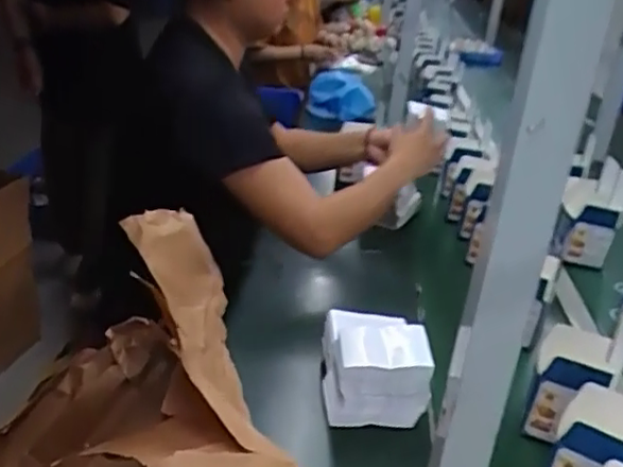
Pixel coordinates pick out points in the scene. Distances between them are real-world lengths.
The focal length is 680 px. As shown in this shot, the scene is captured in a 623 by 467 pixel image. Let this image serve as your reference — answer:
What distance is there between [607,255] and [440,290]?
0.294 metres

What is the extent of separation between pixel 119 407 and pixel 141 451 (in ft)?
0.962

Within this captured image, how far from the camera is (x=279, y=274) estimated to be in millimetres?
1095

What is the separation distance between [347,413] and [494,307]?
1.091 ft

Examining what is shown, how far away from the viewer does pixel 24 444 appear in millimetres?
839

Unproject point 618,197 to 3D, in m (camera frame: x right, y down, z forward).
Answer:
(0.539, -0.062, 1.222)

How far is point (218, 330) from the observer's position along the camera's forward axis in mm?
757

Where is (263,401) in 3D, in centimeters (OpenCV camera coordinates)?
(-7.0, 24.7, 100.0)

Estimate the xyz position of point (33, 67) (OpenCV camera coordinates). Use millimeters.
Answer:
(-827, -494, 1999)

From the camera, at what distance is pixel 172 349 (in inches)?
32.79

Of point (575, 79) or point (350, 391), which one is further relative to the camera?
point (350, 391)

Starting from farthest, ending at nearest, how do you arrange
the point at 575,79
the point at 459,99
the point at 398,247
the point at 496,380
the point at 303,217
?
the point at 459,99, the point at 398,247, the point at 303,217, the point at 496,380, the point at 575,79

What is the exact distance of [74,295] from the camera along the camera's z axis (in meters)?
2.131

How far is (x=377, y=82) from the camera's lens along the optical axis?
226.5 cm

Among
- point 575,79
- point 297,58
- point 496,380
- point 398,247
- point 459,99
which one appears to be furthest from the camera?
point 297,58

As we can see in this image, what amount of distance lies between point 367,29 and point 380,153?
1.241 m

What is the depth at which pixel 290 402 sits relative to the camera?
99.5cm

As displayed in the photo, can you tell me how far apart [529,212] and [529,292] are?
0.235ft

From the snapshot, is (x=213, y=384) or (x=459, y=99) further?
(x=459, y=99)

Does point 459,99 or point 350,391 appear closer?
point 350,391

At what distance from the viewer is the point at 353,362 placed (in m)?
0.775

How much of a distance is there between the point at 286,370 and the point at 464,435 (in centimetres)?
44.8

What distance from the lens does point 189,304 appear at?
2.375ft
